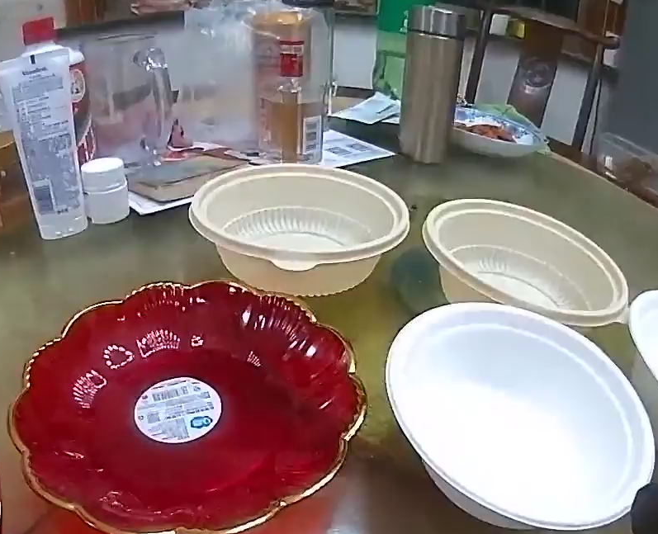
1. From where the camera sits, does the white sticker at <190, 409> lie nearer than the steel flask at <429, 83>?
Yes
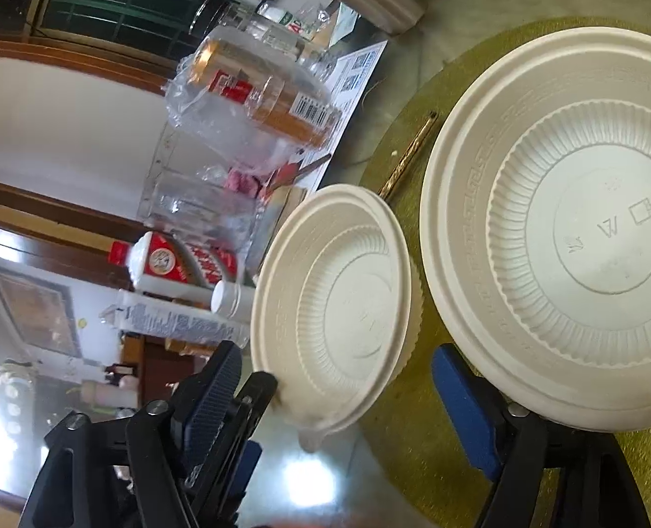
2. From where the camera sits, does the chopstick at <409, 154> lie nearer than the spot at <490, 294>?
No
